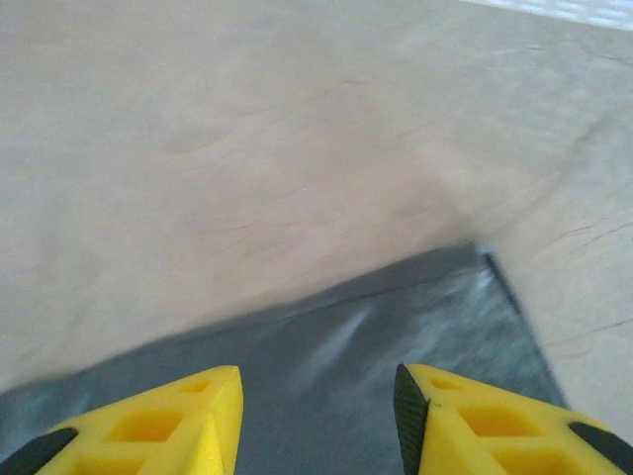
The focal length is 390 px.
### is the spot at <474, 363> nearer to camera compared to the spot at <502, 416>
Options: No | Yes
No

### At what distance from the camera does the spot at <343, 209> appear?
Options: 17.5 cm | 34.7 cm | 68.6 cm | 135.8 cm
17.5 cm

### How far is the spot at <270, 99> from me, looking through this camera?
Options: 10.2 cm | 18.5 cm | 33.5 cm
18.5 cm

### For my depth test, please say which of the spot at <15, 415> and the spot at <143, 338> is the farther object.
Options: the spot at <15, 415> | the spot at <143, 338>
the spot at <15, 415>

